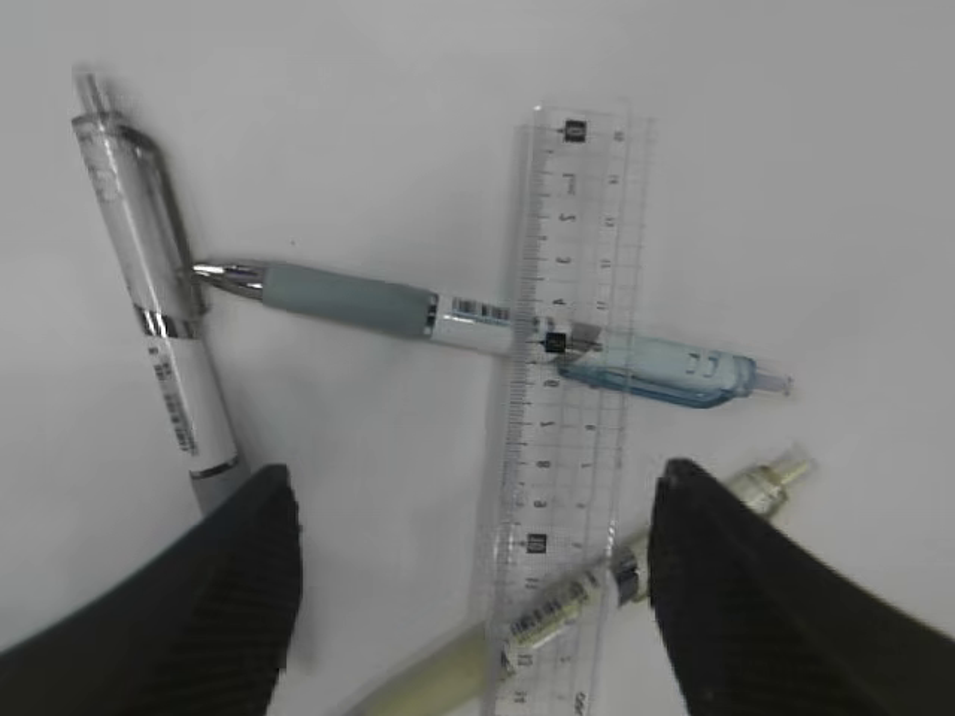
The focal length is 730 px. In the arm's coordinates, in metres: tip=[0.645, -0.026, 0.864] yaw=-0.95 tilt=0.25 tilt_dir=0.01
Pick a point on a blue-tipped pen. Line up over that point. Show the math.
Blue-tipped pen: pixel (493, 318)
Going straight down, the gripper lands at: (431, 373)
Gap right in the image ≈ 0.015 m
Gap up in the image ≈ 0.015 m
Image right, in the arm's axes = (cos(yaw), sin(yaw)) = (cos(-0.95), sin(-0.95)) = (0.582, -0.813)
Image up, in the arm's axes = (-sin(yaw), cos(yaw)) = (0.813, 0.582)
Move = gap right × image right + gap up × image up = 0.015 × (0.582, -0.813) + 0.015 × (0.813, 0.582) = (0.021, -0.003) m
New position = tip + move = (0.645, -0.026) + (0.021, -0.003) = (0.666, -0.029) m
Length of the move = √(0.021² + (-0.003)²) = 0.021 m
Already lined up (within 0.02 m)? 0.021 ≥ 0.02, so no
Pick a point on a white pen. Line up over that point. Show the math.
White pen: pixel (164, 373)
Going straight down, the gripper lands at: (431, 373)
Gap right in the image ≈ -0.061 m
Gap up in the image ≈ 0.004 m
Image right, in the arm's axes = (cos(yaw), sin(yaw)) = (cos(-0.95), sin(-0.95)) = (0.582, -0.813)
Image up, in the arm's axes = (-sin(yaw), cos(yaw)) = (0.813, 0.582)
Move = gap right × image right + gap up × image up = -0.061 × (0.582, -0.813) + 0.004 × (0.813, 0.582) = (-0.032, 0.052) m
New position = tip + move = (0.645, -0.026) + (-0.032, 0.052) = (0.613, 0.026) m
Length of the move = √((-0.032)² + 0.052²) = 0.061 m
Already lined up (within 0.02 m)? 0.061 ≥ 0.02, so no
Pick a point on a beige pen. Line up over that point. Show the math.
Beige pen: pixel (567, 604)
Going straight down, the gripper lands at: (431, 373)
Gap right in the image ≈ 0.033 m
Gap up in the image ≈ -0.058 m
Image right, in the arm's axes = (cos(yaw), sin(yaw)) = (cos(-0.95), sin(-0.95)) = (0.582, -0.813)
Image up, in the arm's axes = (-sin(yaw), cos(yaw)) = (0.813, 0.582)
Move = gap right × image right + gap up × image up = 0.033 × (0.582, -0.813) + (-0.058) × (0.813, 0.582) = (-0.028, -0.061) m
New position = tip + move = (0.645, -0.026) + (-0.028, -0.061) = (0.617, -0.087) m
Length of the move = √((-0.028)² + (-0.061)²) = 0.067 m
Already lined up (within 0.02 m)? 0.067 ≥ 0.02, so no
